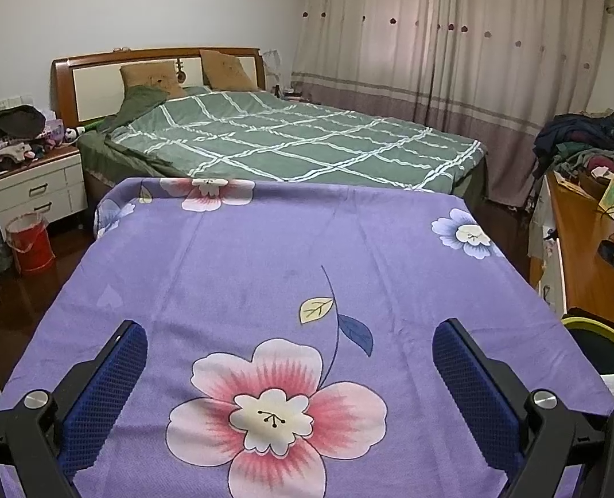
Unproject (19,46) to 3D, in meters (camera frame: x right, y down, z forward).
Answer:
(-1.676, -1.172, 1.290)

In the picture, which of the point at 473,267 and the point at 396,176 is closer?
the point at 473,267

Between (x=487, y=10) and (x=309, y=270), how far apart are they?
3105 millimetres

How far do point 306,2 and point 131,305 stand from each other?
3749mm

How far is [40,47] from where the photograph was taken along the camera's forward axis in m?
1.408

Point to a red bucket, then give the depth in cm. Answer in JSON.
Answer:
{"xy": [31, 244], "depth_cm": 133.5}

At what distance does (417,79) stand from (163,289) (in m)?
3.134

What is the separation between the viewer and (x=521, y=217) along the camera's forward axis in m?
2.595

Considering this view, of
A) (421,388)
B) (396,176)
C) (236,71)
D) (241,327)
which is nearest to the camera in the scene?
(421,388)

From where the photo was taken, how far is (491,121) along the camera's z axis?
2578 mm

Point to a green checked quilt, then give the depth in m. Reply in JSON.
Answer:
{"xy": [289, 138], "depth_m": 1.719}

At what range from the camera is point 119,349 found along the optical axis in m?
0.090

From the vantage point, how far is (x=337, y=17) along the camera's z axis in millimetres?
2942

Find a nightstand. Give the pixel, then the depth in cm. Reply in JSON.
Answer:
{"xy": [37, 189], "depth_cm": 144.3}

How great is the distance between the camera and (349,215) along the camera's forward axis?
57.2 centimetres

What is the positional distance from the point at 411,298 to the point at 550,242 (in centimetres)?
137.8

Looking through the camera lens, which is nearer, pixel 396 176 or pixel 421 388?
pixel 421 388

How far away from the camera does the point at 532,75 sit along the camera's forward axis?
2.229m

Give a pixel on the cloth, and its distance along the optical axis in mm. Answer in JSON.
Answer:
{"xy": [289, 287], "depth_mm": 402}

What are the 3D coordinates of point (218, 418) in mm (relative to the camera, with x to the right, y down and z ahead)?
(-66, 133, 246)

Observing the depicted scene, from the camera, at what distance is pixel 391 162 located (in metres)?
1.435
